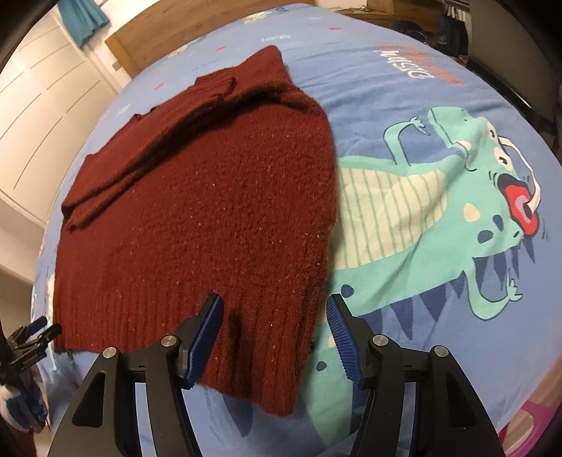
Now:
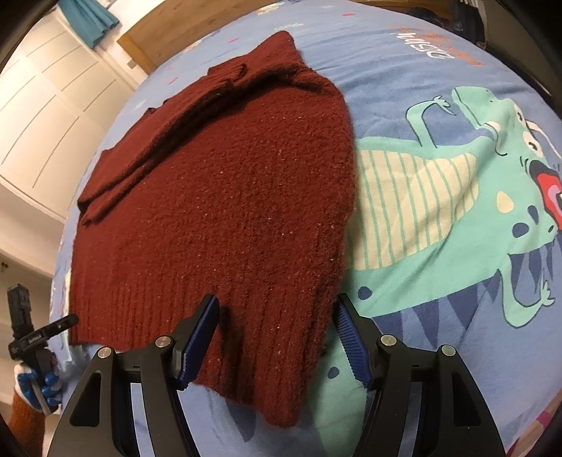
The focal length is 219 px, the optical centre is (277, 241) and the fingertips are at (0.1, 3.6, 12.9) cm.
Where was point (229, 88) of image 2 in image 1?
[220, 103]
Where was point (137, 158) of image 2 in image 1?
[127, 165]
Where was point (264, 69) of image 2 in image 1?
[255, 86]
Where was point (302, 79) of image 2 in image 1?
[290, 98]
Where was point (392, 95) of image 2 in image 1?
[372, 116]
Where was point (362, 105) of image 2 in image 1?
[344, 125]
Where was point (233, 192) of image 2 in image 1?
[225, 203]
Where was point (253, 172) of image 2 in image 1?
[244, 186]
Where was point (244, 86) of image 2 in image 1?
[234, 101]
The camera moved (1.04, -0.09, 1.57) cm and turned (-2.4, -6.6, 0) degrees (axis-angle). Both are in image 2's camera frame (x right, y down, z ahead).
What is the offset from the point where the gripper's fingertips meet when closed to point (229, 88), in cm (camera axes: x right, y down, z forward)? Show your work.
Match in image 1: (220, 103)
Lens distortion: noticeable, but triangulation still works here
Corrected for the turn = (220, 103) rotated by (2.4, 6.6, 0) degrees = (245, 93)
Disparity in x = 245 - 229 = 16 px
Pixels from centre = 245 - 277 = -32 px
Depth = (focal length * move right - pixels from centre * move ahead) / disparity = (219 * 1.04 - (-32) * 1.57) / 16 = (227.76 - (-50.24)) / 16 = 278 / 16 = 17.4 cm
Right of the camera ≈ -4.7 cm
Down from the camera ≈ -15.2 cm
From the fingertips = (right, down, depth) - fingertips = (-4.7, -15.2, 17.4) - (0.1, 3.6, 12.9) = (-4.8, -18.8, 4.5) cm
Would closing now pinch that exact spot? no
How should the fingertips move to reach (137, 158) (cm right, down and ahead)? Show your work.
Match in image 1: (127, 165)
Lens distortion: too large to triangulate
Estimated depth ≈ 21.9 cm
Right of the camera ≈ -17.6 cm
Down from the camera ≈ -10.5 cm
From the fingertips = (right, down, depth) - fingertips = (-17.6, -10.5, 21.9) - (0.1, 3.6, 12.9) = (-17.7, -14.1, 9.0) cm
Would closing now pinch that exact spot? no
